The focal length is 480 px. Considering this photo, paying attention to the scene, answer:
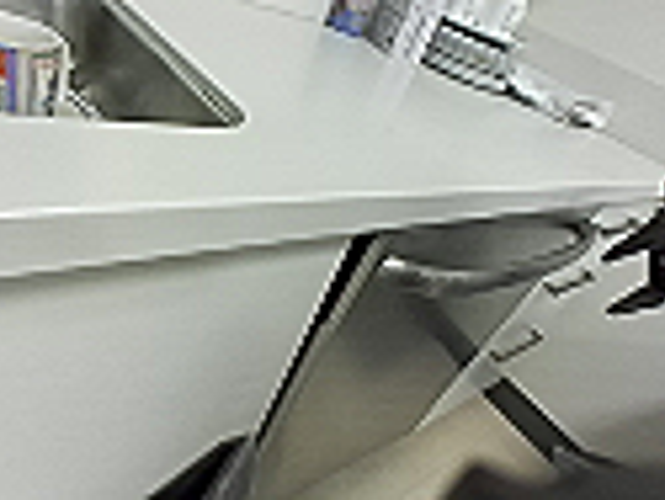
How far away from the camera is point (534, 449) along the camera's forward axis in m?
1.519

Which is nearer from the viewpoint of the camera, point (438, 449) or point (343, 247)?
point (343, 247)

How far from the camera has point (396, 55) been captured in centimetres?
99.7

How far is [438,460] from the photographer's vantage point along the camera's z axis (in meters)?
1.350

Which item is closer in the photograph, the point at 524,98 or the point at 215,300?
the point at 215,300

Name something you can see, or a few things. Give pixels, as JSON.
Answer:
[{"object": "dishwasher", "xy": [364, 359]}]

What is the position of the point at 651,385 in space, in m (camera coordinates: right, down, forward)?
(0.832, 0.355, 1.280)

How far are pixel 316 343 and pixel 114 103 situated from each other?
380mm

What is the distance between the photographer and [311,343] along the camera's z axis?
0.562 metres

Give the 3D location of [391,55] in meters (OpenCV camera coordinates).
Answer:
(0.119, -0.399, 0.993)

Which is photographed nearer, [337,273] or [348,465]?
[337,273]

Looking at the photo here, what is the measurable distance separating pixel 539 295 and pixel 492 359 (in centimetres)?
24.8

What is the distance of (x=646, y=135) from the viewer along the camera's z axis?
1192mm

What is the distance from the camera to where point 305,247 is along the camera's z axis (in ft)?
1.428

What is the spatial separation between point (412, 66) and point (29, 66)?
0.745m

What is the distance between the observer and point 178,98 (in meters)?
0.487

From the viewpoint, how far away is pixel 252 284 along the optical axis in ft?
1.401

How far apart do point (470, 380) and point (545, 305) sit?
0.273 m
